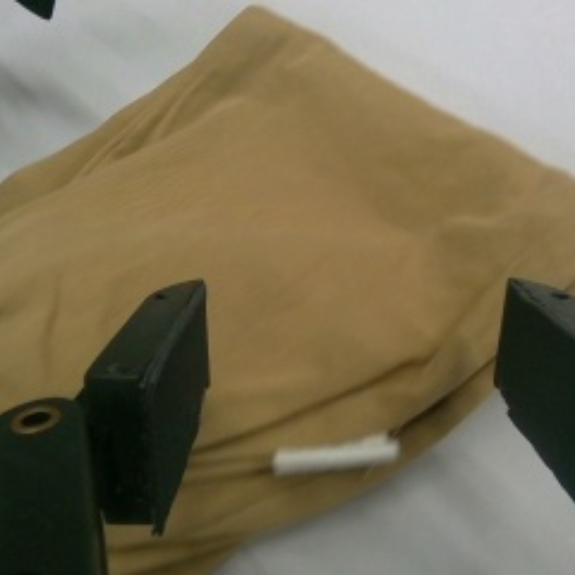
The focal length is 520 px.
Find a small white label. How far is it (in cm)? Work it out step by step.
Location: (336, 456)
Edge pixels: (271, 467), (398, 445)
Apparent size = sqrt((398 - 271)**2 + (467 - 445)**2) = 129 px
Real size ~ 3.0 cm
Distance from the camera = focal length * real size / apparent size = 520 * 3.0 / 129 = 12.1 cm
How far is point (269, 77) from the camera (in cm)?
20.5
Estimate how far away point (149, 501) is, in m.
0.068
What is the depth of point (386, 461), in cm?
12.3
